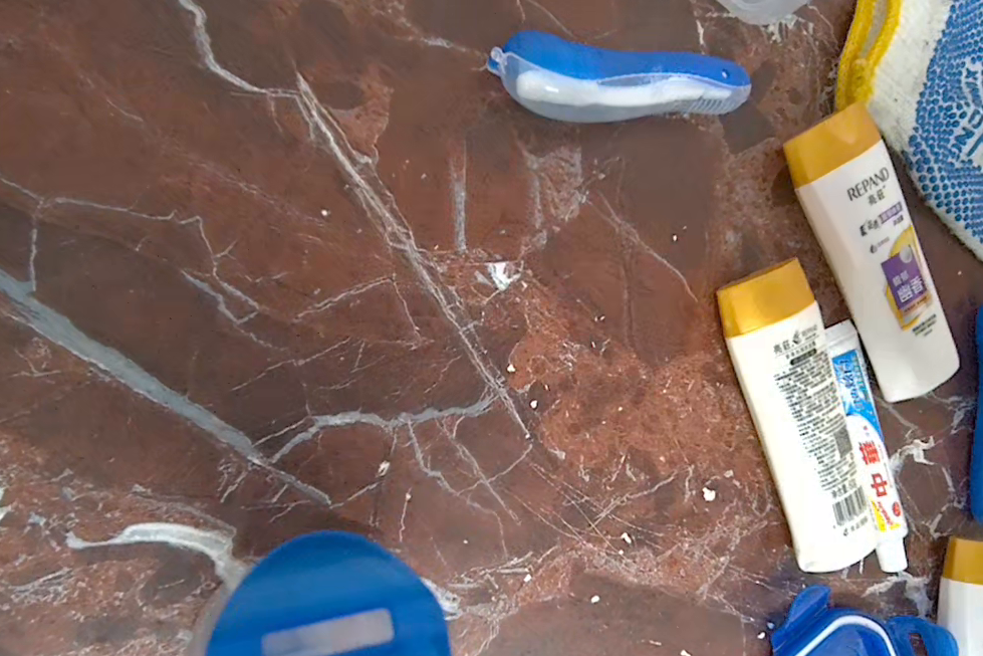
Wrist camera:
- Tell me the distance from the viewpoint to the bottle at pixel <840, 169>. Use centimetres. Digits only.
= 27.8
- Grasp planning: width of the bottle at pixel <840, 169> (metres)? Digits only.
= 0.037
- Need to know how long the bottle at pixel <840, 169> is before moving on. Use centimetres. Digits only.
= 11.8
